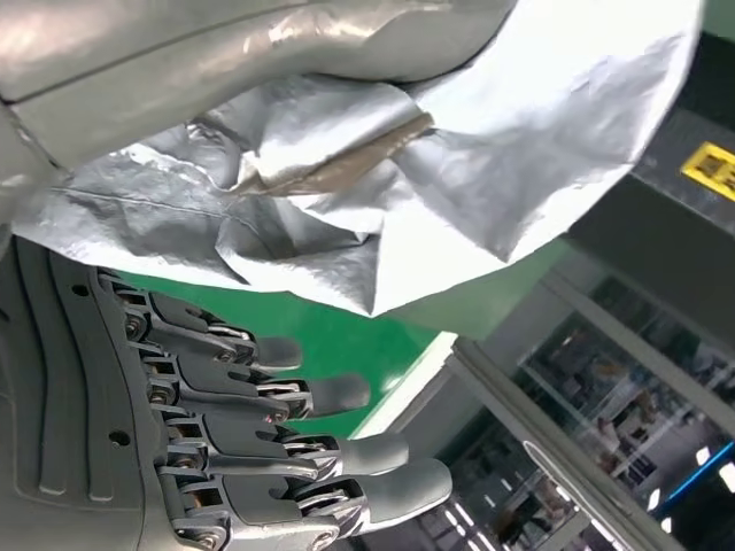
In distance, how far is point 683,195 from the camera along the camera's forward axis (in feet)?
0.98

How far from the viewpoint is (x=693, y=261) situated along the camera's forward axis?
0.29m

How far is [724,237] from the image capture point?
28.5cm

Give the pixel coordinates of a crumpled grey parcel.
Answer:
[371,196]

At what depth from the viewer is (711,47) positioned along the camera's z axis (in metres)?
0.31

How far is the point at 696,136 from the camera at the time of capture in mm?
303

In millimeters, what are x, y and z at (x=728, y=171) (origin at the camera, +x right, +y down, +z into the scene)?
(205, -59, 291)

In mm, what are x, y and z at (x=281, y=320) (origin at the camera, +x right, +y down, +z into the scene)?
(-80, 42, 454)

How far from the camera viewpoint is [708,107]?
0.30 metres

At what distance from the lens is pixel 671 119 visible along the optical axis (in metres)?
0.31

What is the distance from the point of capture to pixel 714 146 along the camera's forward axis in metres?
0.30
